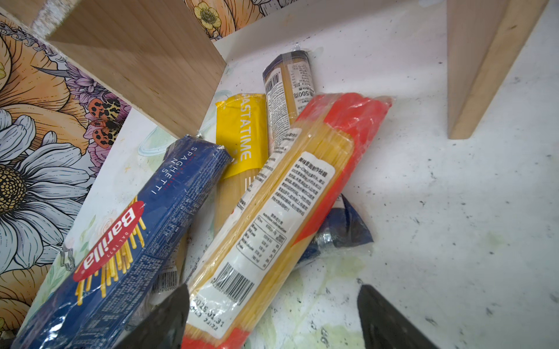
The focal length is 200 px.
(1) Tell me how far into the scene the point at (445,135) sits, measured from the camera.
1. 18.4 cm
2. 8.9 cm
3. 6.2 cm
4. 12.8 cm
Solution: 1. 18.4 cm
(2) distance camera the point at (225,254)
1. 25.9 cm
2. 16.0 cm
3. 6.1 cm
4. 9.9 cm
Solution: 2. 16.0 cm
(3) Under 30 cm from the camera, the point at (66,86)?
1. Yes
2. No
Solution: 2. No
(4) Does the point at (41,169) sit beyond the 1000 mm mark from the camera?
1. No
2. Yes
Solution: 1. No
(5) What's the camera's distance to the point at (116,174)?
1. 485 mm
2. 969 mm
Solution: 1. 485 mm
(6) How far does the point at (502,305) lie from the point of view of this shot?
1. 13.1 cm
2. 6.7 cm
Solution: 1. 13.1 cm
